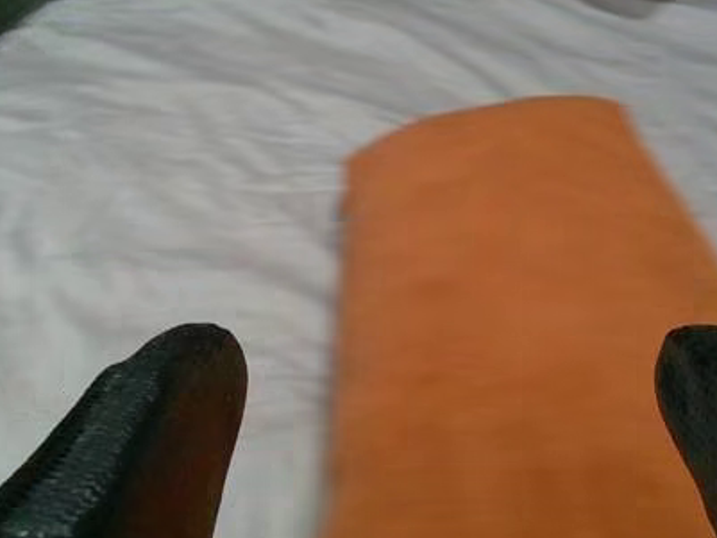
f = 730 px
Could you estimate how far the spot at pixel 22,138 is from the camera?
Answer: Approximately 28.9 inches.
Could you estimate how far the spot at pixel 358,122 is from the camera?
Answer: Approximately 27.6 inches.
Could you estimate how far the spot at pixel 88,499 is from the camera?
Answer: Approximately 2.5 inches.
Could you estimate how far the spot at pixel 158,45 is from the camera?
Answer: Approximately 35.2 inches.
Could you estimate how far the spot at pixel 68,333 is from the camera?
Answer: Approximately 19.4 inches.
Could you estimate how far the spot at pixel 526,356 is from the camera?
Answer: Approximately 10.9 inches.
